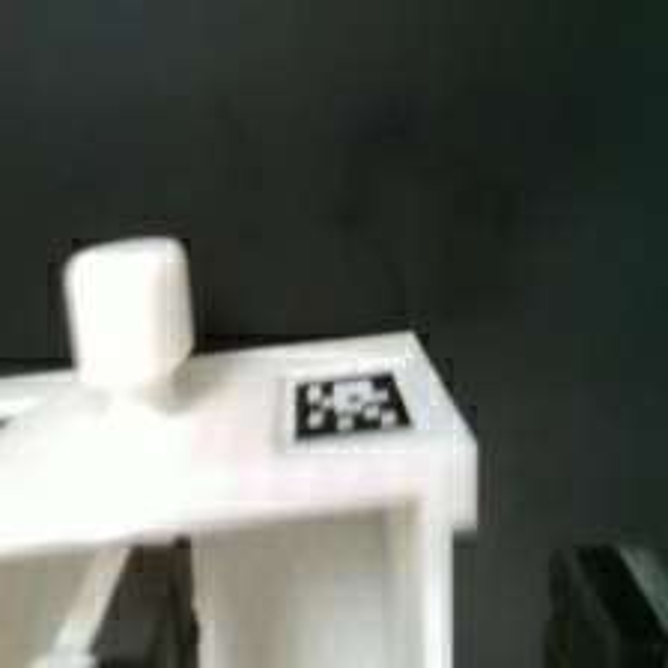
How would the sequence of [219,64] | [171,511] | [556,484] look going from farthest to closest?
[556,484] → [219,64] → [171,511]

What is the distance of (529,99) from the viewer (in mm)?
108

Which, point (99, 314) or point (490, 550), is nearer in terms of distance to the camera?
point (99, 314)

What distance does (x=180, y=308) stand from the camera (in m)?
0.08

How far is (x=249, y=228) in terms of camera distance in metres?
0.11

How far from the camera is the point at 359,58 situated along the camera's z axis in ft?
0.34

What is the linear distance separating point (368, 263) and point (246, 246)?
0.094 ft

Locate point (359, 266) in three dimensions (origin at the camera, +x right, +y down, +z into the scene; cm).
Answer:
(0.5, -0.8, 11.1)

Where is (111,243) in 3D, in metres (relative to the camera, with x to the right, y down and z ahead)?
(-0.051, -0.011, 0.107)

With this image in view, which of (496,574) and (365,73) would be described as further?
(496,574)

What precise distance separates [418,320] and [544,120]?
0.126 ft

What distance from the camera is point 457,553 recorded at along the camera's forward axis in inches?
4.91

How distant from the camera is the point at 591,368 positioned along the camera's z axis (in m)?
0.12

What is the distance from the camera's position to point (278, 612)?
0.12m

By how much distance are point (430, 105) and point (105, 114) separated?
7.2 cm

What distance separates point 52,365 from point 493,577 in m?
0.11

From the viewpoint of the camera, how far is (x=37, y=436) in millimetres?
82

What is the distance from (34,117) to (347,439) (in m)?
0.08

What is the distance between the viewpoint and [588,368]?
0.391ft

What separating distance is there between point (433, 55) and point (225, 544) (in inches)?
3.23

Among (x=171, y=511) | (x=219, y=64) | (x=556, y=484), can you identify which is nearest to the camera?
(x=171, y=511)

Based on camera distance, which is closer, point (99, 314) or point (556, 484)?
point (99, 314)

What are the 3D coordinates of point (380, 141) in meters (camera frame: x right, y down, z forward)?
(0.009, -0.024, 0.107)
